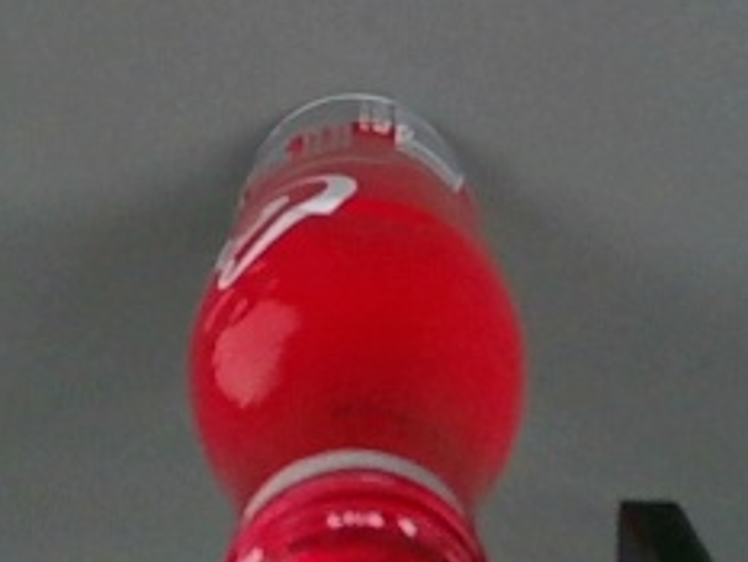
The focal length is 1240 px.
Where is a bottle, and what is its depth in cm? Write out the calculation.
Pixel: (357, 370)
Edges: (207, 449), (508, 449)
Size in the image = 508 - 207 = 301 px
Physical size ≈ 4.3 cm
Distance from the camera = focal length · physical size / size in the image = 1240 · 4.3 / 301 = 17.7 cm
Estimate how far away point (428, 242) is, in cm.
19.2
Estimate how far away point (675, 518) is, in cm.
12.7
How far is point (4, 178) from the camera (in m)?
0.296
